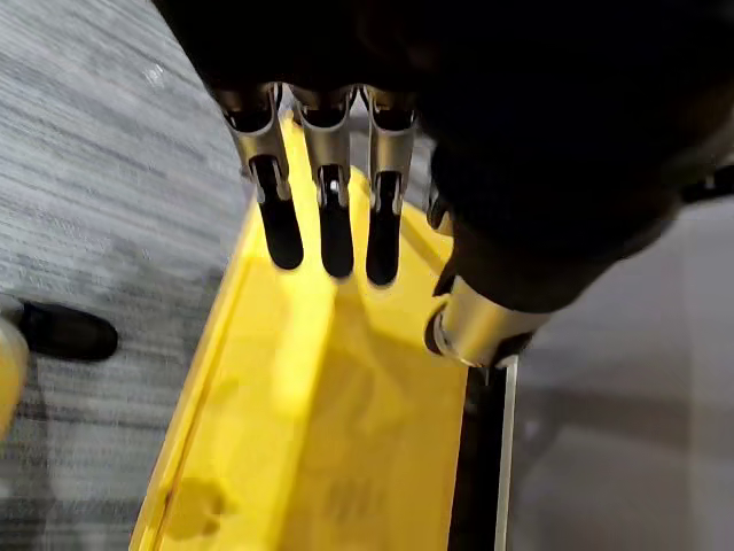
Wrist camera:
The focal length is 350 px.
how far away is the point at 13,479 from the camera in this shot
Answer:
44.2 cm.
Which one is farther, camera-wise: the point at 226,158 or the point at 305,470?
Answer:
The point at 226,158.
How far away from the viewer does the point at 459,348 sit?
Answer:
17.1 cm.
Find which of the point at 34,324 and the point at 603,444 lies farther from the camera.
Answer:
The point at 603,444.
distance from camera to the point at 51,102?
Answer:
51.2 cm.
